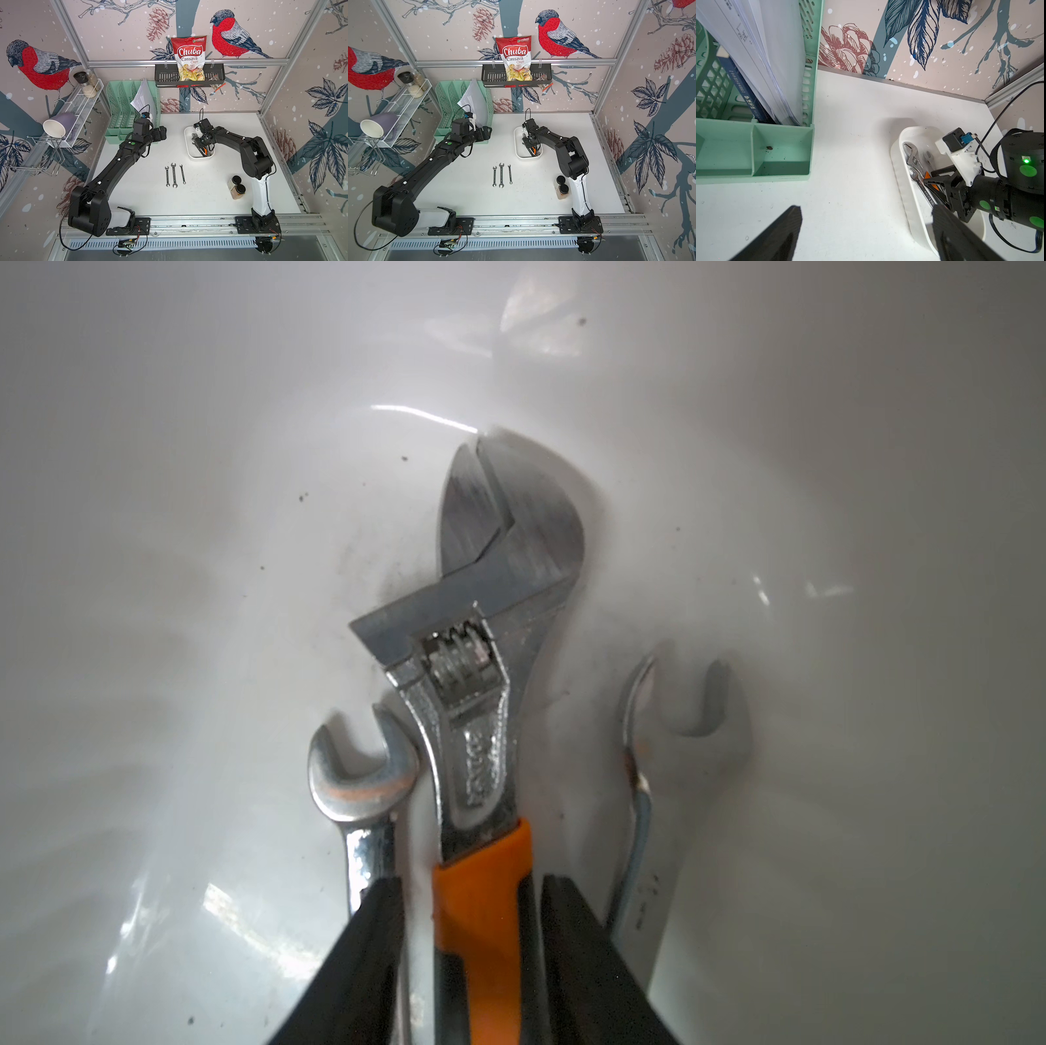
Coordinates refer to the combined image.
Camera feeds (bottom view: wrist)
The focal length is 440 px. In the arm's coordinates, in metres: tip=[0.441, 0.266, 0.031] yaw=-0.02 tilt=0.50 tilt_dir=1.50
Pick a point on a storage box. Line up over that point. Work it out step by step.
Storage box: pixel (110, 464)
Going straight down, the gripper lands at: (468, 900)
Error right in the image ≈ -0.085 m
Error up in the image ≈ 0.091 m
Image right, in the arm's axes = (cos(yaw), sin(yaw)) = (cos(-0.02), sin(-0.02)) = (1.000, -0.020)
Image up, in the arm's axes = (-sin(yaw), cos(yaw)) = (0.020, 1.000)
Move = error right · image right + error up · image up = -0.085 · (1.000, -0.020) + 0.091 · (0.020, 1.000) = (-0.083, 0.093) m
Goal = tip + move = (0.441, 0.266) + (-0.083, 0.093) = (0.358, 0.359) m
Distance to move = √((-0.083)² + 0.093²) = 0.125 m
Lined up already (within 0.02 m)? 0.125 ≥ 0.02, so no
